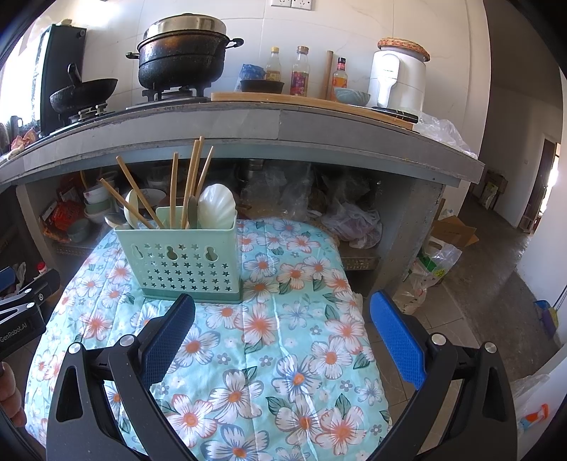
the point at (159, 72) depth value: 38 centimetres
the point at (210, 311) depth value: 30 centimetres
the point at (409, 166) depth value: 44 centimetres
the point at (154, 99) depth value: 52 centimetres
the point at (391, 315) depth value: 8 centimetres
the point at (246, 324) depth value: 29 centimetres
